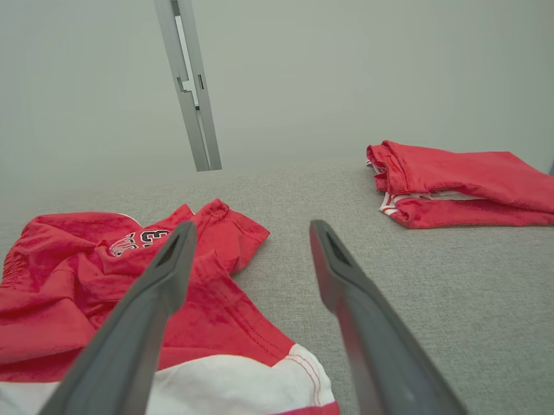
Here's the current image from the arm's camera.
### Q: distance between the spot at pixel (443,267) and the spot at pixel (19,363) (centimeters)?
34.0 cm.

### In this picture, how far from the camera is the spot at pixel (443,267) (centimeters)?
26.6 cm.

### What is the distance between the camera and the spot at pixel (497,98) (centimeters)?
74.3 cm.

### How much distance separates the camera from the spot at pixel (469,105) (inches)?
29.5 in.

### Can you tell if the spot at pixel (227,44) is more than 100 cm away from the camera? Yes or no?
No.

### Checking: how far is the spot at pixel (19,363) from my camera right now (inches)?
6.7 in.

